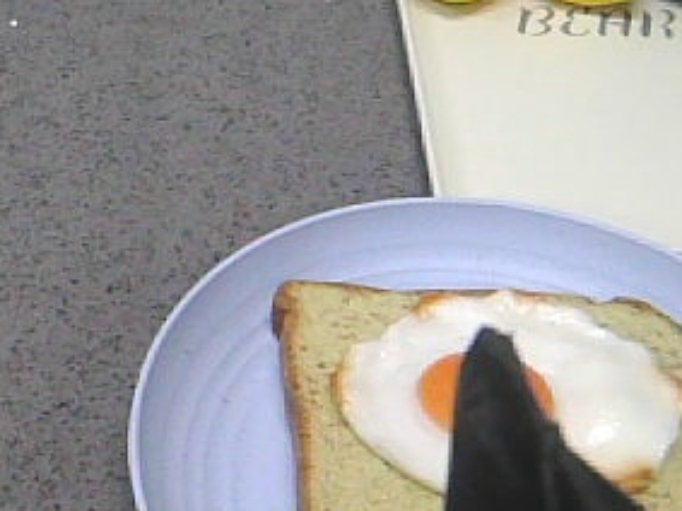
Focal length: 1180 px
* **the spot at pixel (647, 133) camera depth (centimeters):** 54.2
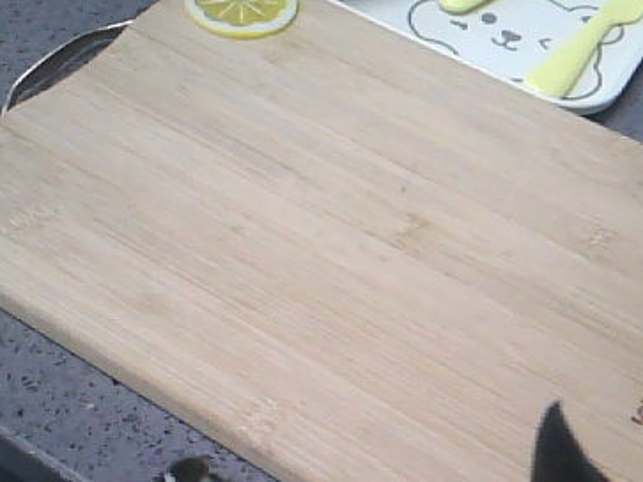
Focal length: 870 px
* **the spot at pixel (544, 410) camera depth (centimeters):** 32.5
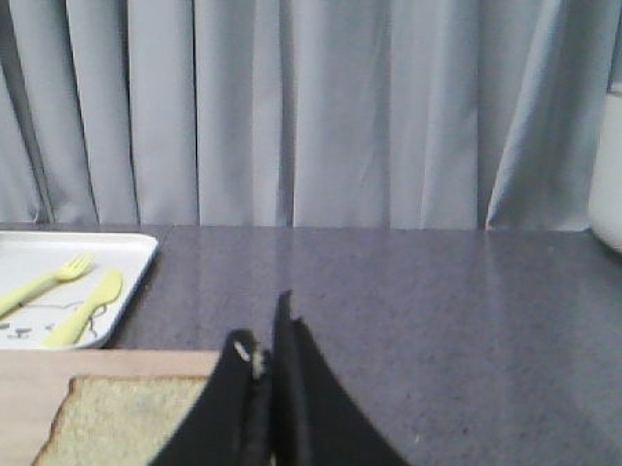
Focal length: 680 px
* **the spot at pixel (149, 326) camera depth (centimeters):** 52.9
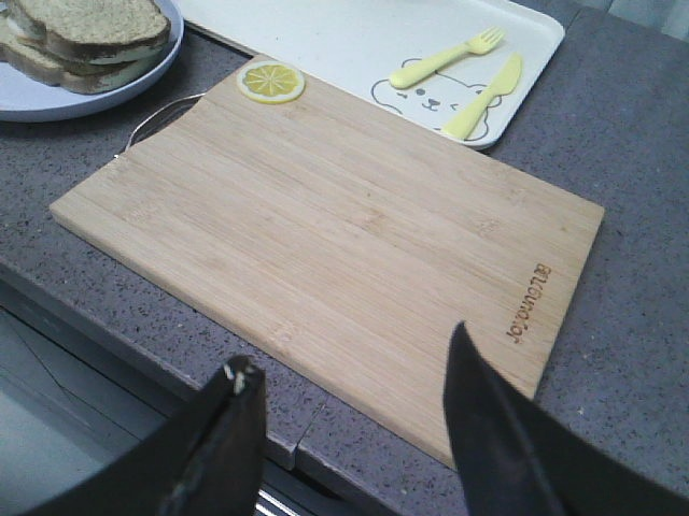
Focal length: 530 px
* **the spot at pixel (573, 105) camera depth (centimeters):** 52.2
